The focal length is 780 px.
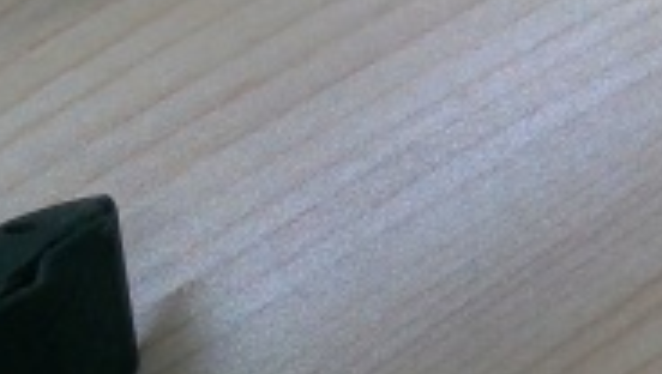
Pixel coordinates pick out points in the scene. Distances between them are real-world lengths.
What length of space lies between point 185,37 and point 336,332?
0.171 feet

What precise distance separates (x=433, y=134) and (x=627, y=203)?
1.12 inches

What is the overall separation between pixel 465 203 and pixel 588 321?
2.2 centimetres

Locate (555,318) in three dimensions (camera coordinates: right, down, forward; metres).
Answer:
(0.029, 0.017, 0.097)

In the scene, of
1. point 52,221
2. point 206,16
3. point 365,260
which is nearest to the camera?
point 52,221

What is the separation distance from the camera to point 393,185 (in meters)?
0.107

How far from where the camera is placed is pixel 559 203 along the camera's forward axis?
10.3cm

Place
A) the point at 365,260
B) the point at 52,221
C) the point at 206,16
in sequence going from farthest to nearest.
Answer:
the point at 206,16 > the point at 365,260 > the point at 52,221

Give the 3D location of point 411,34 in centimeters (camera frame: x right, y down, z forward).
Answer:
(1.3, -2.3, 11.8)

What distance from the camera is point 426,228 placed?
4.09 inches

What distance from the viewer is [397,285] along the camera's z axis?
101mm

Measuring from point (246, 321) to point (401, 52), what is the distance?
45 mm

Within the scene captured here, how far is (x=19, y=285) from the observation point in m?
0.073

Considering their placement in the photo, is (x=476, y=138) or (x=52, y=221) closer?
(x=52, y=221)

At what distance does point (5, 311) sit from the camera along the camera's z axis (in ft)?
0.227

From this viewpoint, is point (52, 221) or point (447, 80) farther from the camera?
point (447, 80)

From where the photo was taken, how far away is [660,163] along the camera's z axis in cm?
10.4

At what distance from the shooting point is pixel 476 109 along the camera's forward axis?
111mm

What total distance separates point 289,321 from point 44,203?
0.038 m

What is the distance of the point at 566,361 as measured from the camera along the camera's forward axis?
94 millimetres

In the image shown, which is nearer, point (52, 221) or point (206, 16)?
point (52, 221)

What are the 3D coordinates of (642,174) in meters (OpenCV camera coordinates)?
(0.043, -0.002, 0.104)

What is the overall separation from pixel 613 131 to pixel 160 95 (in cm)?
6.6
